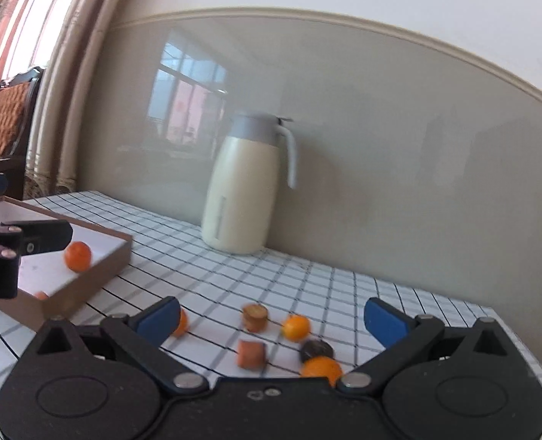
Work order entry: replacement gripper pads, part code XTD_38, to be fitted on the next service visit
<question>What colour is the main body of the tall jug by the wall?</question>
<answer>Cream or off-white</answer>
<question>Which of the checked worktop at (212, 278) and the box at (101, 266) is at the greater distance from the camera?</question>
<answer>checked worktop</answer>
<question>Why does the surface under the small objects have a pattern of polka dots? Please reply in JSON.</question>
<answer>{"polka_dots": false, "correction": "The surface has a grid of dark lines on white, not polka dots."}</answer>
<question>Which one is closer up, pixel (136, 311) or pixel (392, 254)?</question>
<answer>pixel (136, 311)</answer>
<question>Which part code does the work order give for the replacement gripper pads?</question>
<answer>The part code given is XTD_38.</answer>
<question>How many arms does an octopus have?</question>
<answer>An octopus has eight arms.</answer>
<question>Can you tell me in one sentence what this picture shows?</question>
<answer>A black gripper with blue pads reaches over a tiled-pattern table holding several small objects, a tall jug and a shallow tray, with a glossy wall behind.</answer>
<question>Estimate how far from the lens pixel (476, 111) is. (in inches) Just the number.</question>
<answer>19.2</answer>
